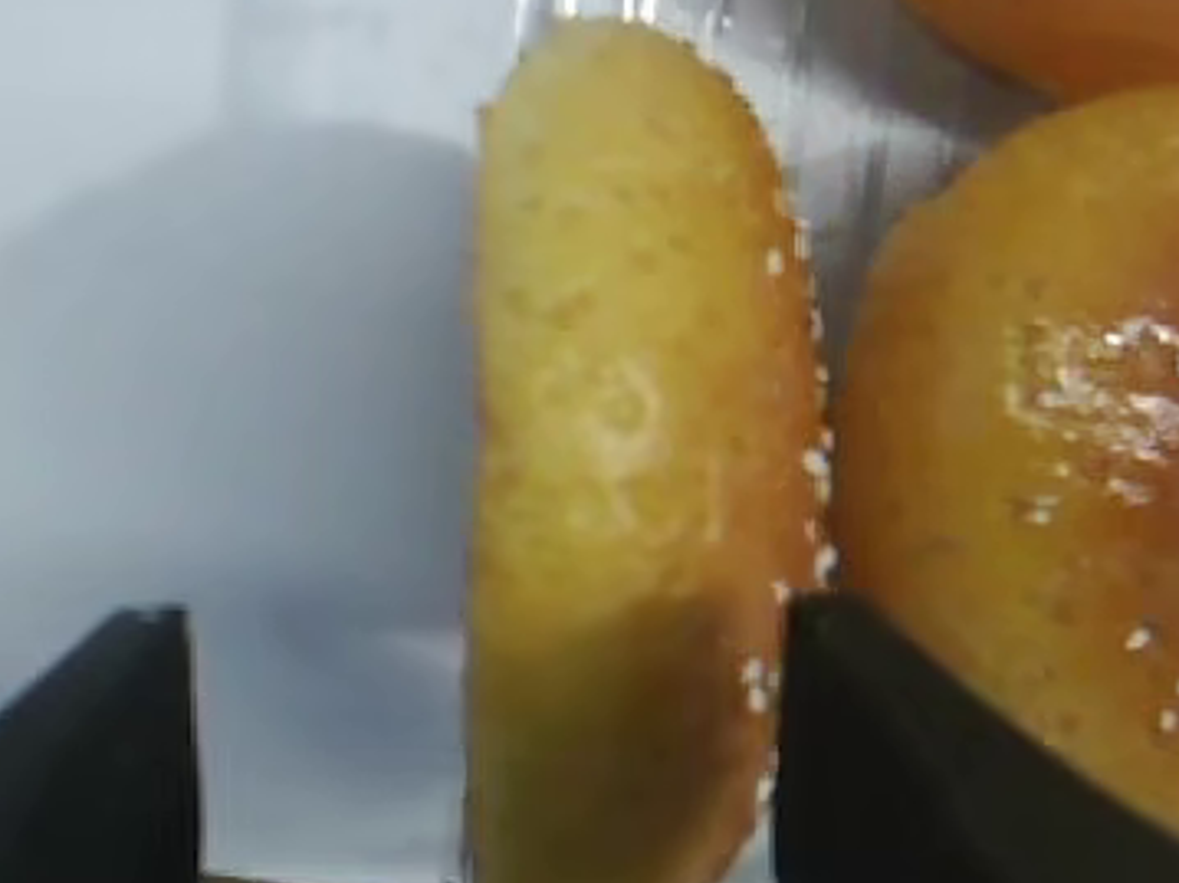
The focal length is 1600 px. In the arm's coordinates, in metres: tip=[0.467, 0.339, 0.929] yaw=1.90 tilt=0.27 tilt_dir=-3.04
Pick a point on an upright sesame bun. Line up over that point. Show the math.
Upright sesame bun: at (638, 487)
Where the gripper would land: (477, 748)
Offset right in the picture ≈ 0.012 m
Offset up in the picture ≈ 0.021 m
Picture right, in the arm's axes = (cos(yaw), sin(yaw)) = (cos(1.90), sin(1.90)) = (-0.323, 0.946)
Picture up, in the arm's axes = (-sin(yaw), cos(yaw)) = (-0.946, -0.323)
Move = offset right × picture right + offset up × picture up = 0.012 × (-0.323, 0.946) + 0.021 × (-0.946, -0.323) = (-0.024, 0.005) m
New position = tip + move = (0.467, 0.339) + (-0.024, 0.005) = (0.443, 0.344) m
Length of the move = √((-0.024)² + 0.005²) = 0.025 m
Lined up already (within 0.02 m)? 0.025 ≥ 0.02, so no
